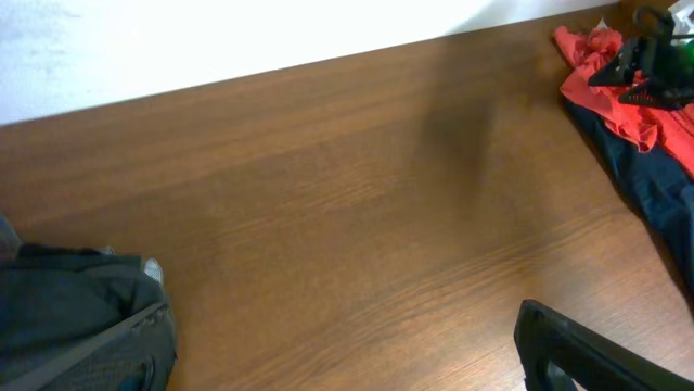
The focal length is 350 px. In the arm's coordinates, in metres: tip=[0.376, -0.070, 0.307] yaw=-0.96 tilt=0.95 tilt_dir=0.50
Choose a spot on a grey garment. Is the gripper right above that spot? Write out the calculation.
Grey garment: at (75, 319)
Going straight down, the gripper lands at: (300, 366)
Error right in the picture ≈ -0.174 m
Error up in the picture ≈ 0.024 m
Picture right, in the arm's axes = (cos(yaw), sin(yaw)) = (cos(-0.96), sin(-0.96)) = (0.574, -0.819)
Picture up, in the arm's axes = (-sin(yaw), cos(yaw)) = (0.819, 0.574)
Move = error right × picture right + error up × picture up = -0.174 × (0.574, -0.819) + 0.024 × (0.819, 0.574) = (-0.080, 0.156) m
Target = tip + move = (0.376, -0.070) + (-0.080, 0.156) = (0.296, 0.086) m
Distance to move = √((-0.080)² + 0.156²) = 0.175 m
Lined up (within 0.02 m)? 0.175 ≥ 0.02, so no
